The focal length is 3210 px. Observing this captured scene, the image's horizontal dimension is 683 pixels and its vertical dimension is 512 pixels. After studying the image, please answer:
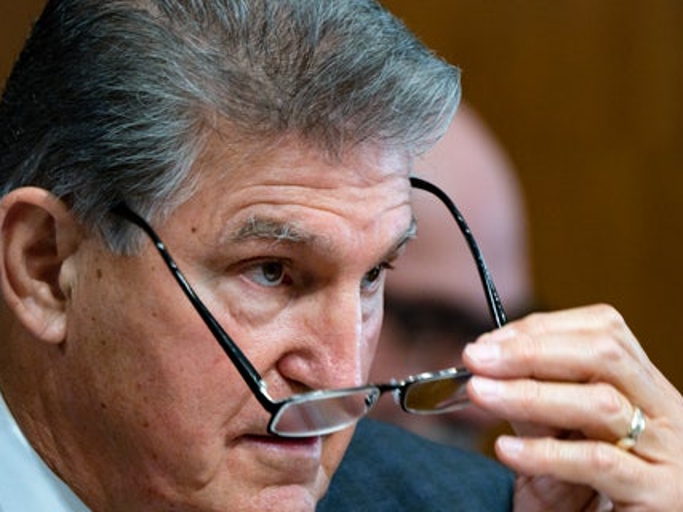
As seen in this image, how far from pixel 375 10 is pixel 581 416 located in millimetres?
675

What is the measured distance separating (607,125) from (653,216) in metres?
0.29

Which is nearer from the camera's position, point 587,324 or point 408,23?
point 587,324

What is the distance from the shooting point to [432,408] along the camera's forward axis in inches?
163

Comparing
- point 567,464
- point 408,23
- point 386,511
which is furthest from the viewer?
point 408,23

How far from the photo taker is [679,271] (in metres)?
8.35

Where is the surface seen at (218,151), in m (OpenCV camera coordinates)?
(-0.15, -0.13, 4.04)

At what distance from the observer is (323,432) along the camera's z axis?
13.4ft

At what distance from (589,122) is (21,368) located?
3834 mm

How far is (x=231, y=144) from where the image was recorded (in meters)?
4.05

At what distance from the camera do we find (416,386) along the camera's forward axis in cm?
403

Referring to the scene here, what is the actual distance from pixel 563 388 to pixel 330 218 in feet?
1.20

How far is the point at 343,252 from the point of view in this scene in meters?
4.07

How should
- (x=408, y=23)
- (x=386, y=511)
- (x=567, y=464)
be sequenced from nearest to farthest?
(x=567, y=464)
(x=386, y=511)
(x=408, y=23)

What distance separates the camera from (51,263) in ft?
13.9

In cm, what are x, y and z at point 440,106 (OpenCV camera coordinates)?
(13, -20, 435)

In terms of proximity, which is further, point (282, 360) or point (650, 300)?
point (650, 300)

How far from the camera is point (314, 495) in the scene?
14.0ft

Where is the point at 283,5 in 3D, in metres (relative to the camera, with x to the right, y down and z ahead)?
(-0.07, -0.32, 4.16)

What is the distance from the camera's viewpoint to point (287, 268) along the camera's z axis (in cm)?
407

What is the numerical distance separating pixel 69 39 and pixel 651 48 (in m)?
4.06

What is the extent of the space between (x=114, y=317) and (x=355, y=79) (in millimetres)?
433

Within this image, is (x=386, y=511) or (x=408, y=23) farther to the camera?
(x=408, y=23)
